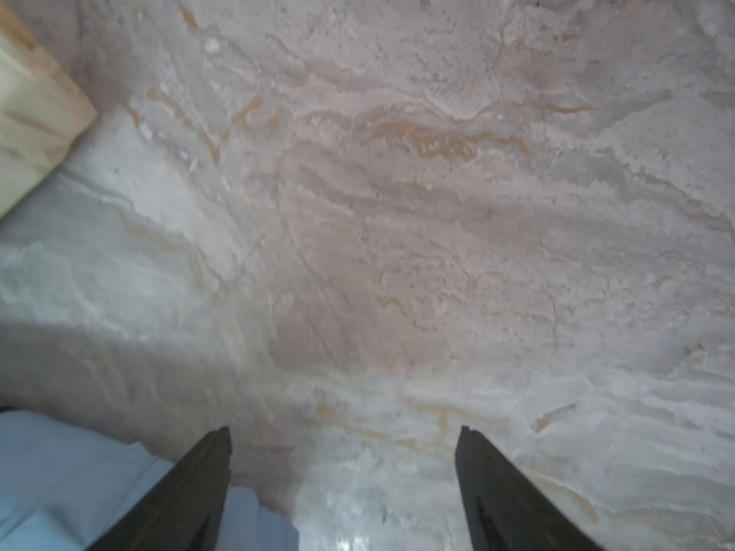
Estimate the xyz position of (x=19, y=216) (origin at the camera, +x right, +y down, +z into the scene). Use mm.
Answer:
(-126, -20, 103)

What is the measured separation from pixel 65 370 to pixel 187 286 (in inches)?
1.99

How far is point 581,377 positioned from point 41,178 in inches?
8.93

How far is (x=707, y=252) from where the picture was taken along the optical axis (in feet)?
0.54

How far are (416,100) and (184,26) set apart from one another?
9.8cm

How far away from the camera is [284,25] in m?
0.12

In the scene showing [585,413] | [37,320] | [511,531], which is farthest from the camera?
[585,413]

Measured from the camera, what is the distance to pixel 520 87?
0.480ft

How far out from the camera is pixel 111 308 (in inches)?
4.28

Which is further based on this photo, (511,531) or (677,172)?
(677,172)

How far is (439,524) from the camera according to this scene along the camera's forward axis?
0.440 feet

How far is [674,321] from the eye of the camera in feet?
0.53

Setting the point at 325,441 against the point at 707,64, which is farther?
the point at 707,64

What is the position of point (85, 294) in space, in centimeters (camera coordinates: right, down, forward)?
(-10.5, 0.7, 10.7)

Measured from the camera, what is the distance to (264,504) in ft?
0.39

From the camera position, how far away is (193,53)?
0.12 meters

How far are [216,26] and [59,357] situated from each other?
133 millimetres
